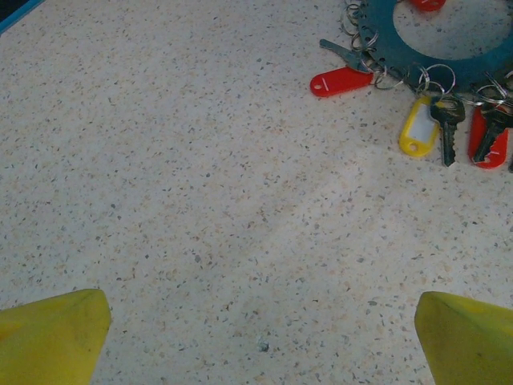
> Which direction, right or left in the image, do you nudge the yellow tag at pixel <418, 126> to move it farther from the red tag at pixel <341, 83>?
right
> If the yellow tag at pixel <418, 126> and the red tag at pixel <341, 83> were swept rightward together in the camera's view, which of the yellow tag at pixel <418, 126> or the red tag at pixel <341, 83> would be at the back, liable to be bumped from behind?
the red tag
